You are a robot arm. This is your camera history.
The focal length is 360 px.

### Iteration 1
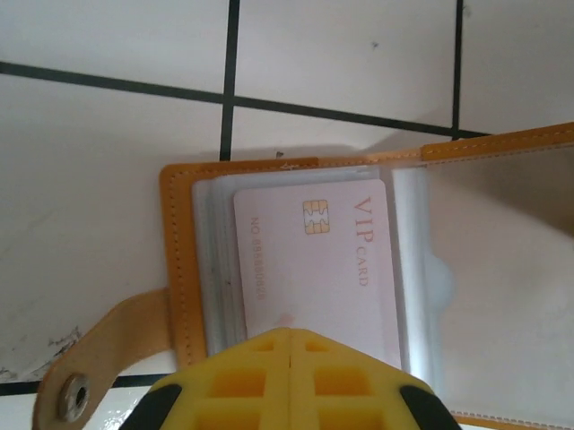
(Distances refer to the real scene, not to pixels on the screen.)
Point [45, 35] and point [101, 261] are 8 cm apart.

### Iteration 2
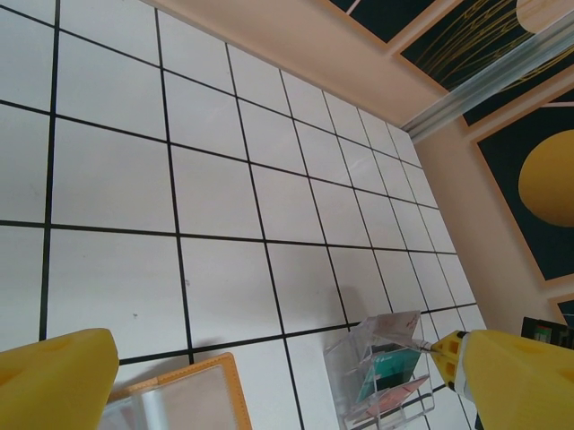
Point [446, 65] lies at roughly 70 cm from the camera.
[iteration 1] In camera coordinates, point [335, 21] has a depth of 14 cm.

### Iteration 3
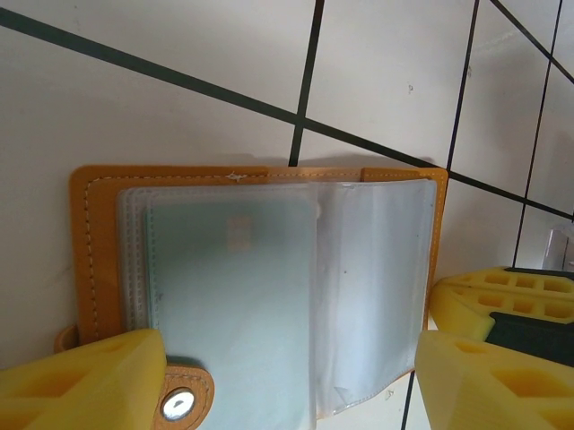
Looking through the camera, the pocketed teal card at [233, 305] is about 11 cm away.
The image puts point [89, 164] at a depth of 9 cm.
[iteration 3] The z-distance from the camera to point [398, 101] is 16 cm.
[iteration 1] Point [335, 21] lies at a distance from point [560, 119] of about 12 cm.

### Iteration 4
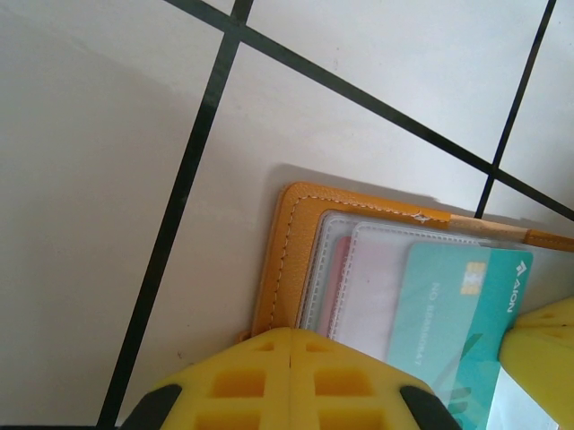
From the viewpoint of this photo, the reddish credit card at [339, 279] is 10 cm away.
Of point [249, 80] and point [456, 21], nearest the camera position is point [249, 80].
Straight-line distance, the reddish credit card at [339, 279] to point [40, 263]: 7 cm.
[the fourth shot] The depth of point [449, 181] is 12 cm.
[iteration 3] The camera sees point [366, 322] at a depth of 15 cm.
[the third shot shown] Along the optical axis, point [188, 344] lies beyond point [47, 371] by 3 cm.
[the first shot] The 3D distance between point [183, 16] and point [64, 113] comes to 5 cm.
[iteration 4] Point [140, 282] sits 8 cm from the camera.
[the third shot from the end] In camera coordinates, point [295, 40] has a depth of 56 cm.
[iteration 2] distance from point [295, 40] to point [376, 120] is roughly 25 cm
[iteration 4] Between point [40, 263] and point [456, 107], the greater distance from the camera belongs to point [456, 107].
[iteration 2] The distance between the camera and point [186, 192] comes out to 34 cm.
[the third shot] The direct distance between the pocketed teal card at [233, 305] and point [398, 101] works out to 11 cm.
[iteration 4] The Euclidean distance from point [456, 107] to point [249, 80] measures 7 cm.
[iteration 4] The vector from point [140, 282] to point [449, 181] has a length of 10 cm.
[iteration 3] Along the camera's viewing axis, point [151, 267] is 10 cm out.
